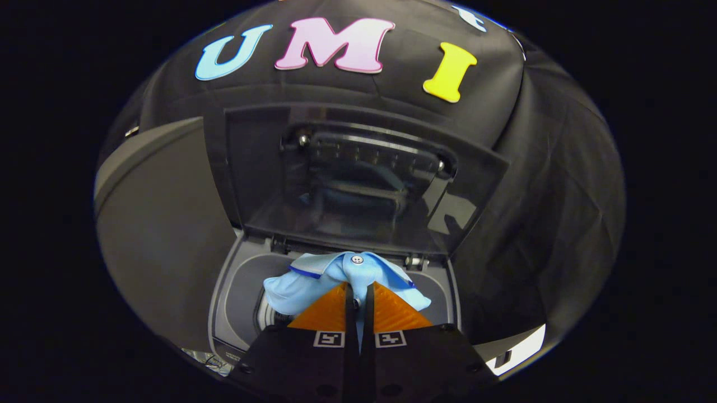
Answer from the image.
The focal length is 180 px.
what is distance of point (425, 114) to the camera 21.9 inches
what is distance of the gripper-held shirt @ (336, 274) to the camera 5.7 inches
what is distance of point (462, 116) to the camera 21.5 inches
what is distance of point (372, 324) to the camera 3.0 inches
what is distance of point (283, 261) to the camera 9.9 inches
what is distance of point (264, 101) to the camera 18.7 inches
Tell me the distance between point (264, 101) and the gripper-held shirt @ (336, 274). 27.2 inches
